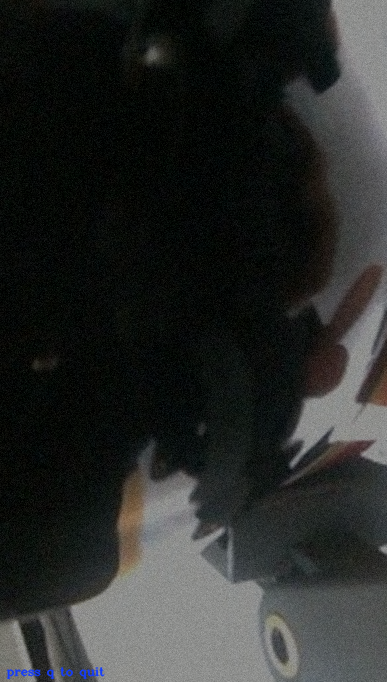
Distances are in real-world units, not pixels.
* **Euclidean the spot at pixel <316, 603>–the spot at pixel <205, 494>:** 2cm
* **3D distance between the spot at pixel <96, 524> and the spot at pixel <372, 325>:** 4cm
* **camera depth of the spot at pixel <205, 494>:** 7cm
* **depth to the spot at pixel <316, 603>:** 7cm
